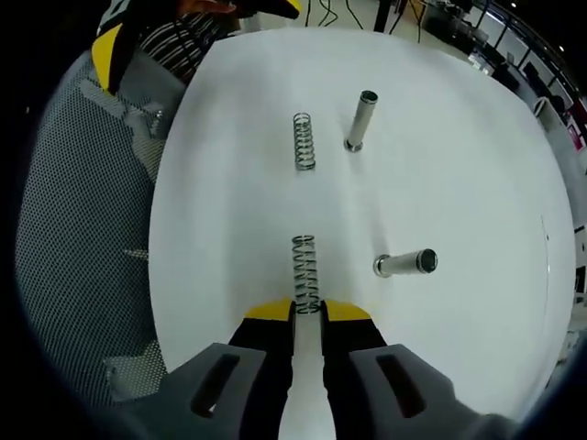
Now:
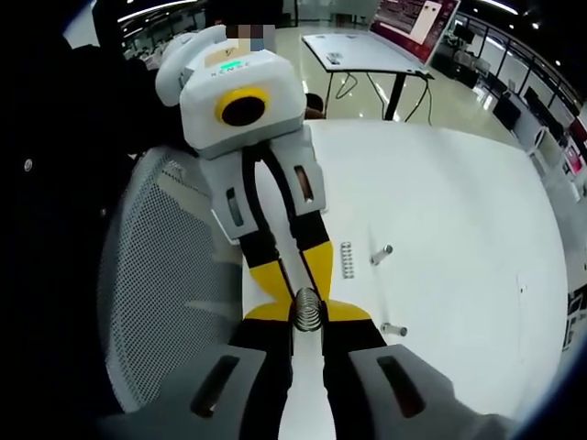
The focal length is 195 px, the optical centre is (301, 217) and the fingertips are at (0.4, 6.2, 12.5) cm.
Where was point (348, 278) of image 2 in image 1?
[306, 167]
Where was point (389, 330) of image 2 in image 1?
[390, 266]
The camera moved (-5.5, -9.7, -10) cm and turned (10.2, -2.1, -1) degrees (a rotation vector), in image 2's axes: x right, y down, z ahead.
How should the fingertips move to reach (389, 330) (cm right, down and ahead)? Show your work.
Same point in image 1: (390, 266)
Lens distortion: too large to triangulate
Estimated depth: about 20.2 cm
Right of the camera: about 11.3 cm
Down from the camera: about 14.5 cm
From the fingertips = (right, down, depth) - fingertips = (11.3, 14.5, 20.2) - (0.4, 6.2, 12.5) = (10.9, 8.3, 7.7) cm
Between the fingers? no
